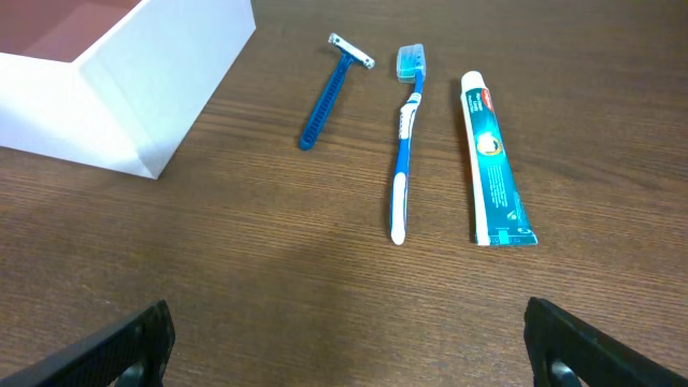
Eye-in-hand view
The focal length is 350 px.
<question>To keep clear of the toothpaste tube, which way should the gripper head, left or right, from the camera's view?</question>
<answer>Left</answer>
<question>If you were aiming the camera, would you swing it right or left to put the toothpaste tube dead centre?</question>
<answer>Right</answer>
